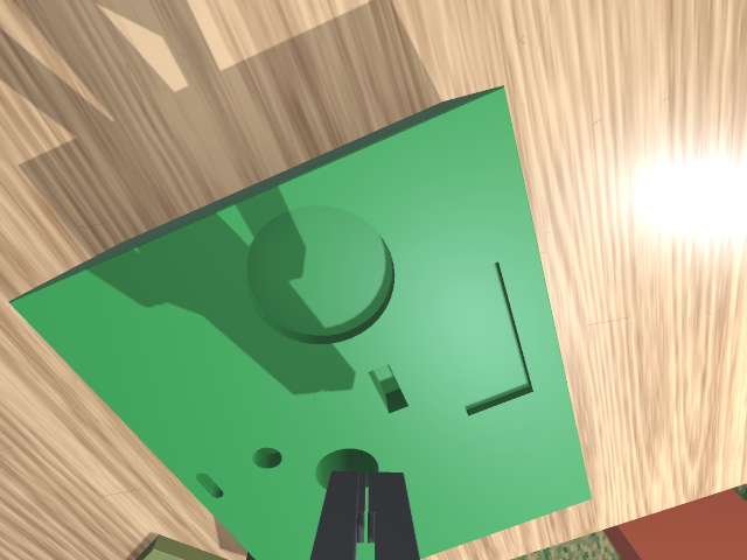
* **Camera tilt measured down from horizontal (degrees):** 66
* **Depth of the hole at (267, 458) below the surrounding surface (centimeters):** 0.7
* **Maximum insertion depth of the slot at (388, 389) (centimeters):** 1.1
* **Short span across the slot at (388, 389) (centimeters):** 0.8
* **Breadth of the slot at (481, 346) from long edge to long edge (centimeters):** 2.8
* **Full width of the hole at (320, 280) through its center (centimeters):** 4.9
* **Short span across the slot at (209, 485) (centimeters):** 0.5
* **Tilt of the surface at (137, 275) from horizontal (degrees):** 0
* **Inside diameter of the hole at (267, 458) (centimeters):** 1.2
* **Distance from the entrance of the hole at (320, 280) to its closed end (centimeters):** 0.6
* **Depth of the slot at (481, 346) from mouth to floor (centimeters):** 0.3
